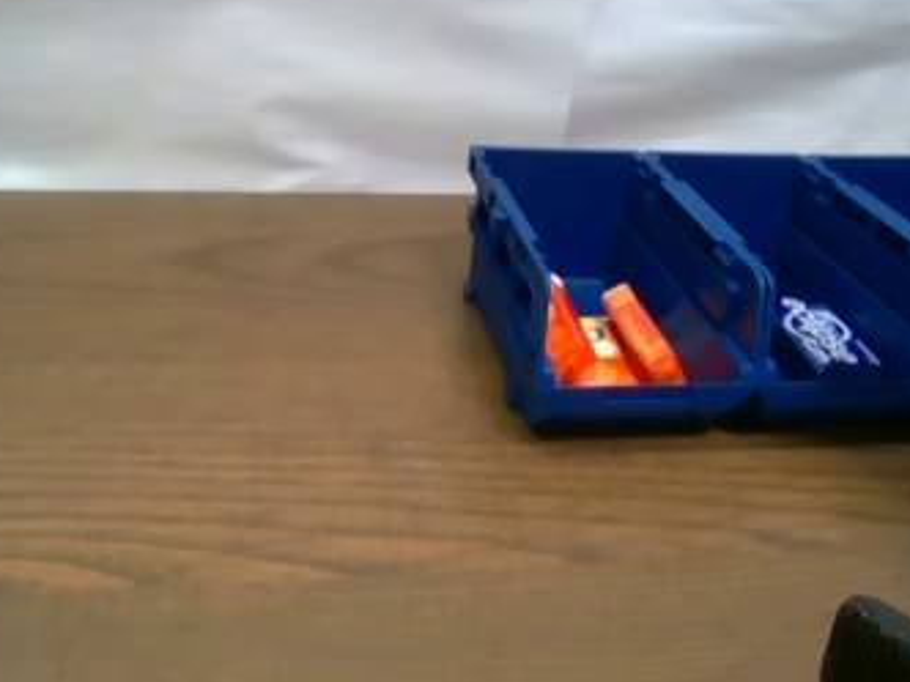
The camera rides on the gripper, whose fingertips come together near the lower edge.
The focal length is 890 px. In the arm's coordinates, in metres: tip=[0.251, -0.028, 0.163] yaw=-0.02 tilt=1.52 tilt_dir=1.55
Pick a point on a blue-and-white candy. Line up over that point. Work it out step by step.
Blue-and-white candy: at (823, 332)
Where the gripper would land: below the picture
Error right in the picture: about 0.210 m
Error up in the picture: about 0.328 m
Picture right, in the arm's axes = (cos(yaw), sin(yaw)) = (cos(-0.02), sin(-0.02)) = (1.000, -0.020)
Picture up, in the arm's axes = (-sin(yaw), cos(yaw)) = (0.020, 1.000)
Move = error right * picture right + error up * picture up = 0.210 * (1.000, -0.020) + 0.328 * (0.020, 1.000) = (0.217, 0.324) m
Target = tip + move = (0.251, -0.028) + (0.217, 0.324) = (0.468, 0.296) m
Length of the move = sqrt(0.217^2 + 0.324^2) = 0.390 m
Already lined up (within 0.02 m)? 0.390 >= 0.02, so no
